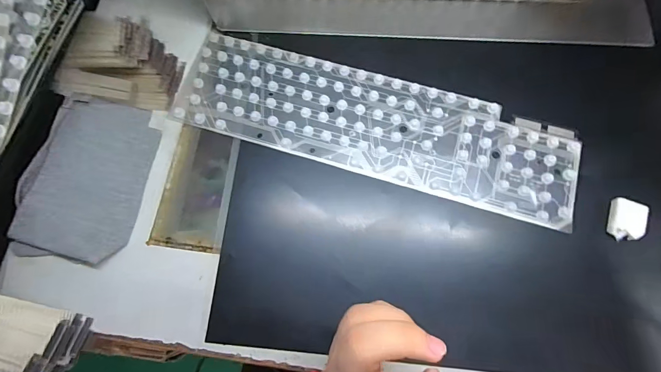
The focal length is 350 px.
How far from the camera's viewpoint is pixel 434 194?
0.33 m

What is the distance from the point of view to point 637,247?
1.013ft

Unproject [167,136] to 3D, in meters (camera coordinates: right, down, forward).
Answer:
(-0.168, -0.051, 0.359)

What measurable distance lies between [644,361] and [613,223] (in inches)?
4.51

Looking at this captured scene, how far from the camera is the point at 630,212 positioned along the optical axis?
30.7cm

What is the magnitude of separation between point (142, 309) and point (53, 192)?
0.14 m

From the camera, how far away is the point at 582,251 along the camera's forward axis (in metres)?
0.31

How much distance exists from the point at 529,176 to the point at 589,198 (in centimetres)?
5.7

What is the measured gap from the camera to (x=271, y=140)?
0.35m

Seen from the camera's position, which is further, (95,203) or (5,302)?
(95,203)

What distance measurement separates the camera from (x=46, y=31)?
0.939 feet

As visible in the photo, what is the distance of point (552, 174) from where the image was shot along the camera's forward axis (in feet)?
1.08

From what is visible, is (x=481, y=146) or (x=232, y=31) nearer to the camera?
(x=481, y=146)

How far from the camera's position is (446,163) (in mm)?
336

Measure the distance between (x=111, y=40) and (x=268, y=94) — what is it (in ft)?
0.51

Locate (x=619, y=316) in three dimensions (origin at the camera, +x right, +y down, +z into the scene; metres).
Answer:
(0.247, 0.112, 0.297)

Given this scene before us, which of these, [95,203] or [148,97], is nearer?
[95,203]

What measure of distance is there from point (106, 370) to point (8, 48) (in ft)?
4.25

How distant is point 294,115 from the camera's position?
356 mm

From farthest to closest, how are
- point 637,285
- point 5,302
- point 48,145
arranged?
point 48,145, point 637,285, point 5,302

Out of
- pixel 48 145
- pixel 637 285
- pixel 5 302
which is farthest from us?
pixel 48 145

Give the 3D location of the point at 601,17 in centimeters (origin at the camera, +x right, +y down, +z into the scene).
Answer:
(30.0, -18.7, 38.4)

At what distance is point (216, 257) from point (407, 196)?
18.6 centimetres
